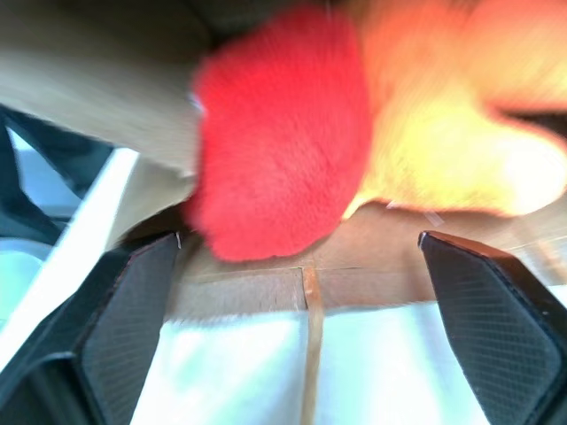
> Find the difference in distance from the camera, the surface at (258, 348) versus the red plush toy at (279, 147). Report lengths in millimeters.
Measured from the camera, the surface at (258, 348) sits behind the red plush toy at (279, 147) by 29 mm.
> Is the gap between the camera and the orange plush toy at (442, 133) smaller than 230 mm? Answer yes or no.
yes
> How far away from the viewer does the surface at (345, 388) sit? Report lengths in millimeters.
The camera is separated from the surface at (345, 388) by 107 mm.
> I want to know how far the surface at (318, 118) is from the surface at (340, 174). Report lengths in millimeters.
The surface at (318, 118) and the surface at (340, 174) sit about 16 mm from each other.
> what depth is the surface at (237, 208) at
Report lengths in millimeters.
In this image, the depth of the surface at (237, 208) is roughly 92 mm.
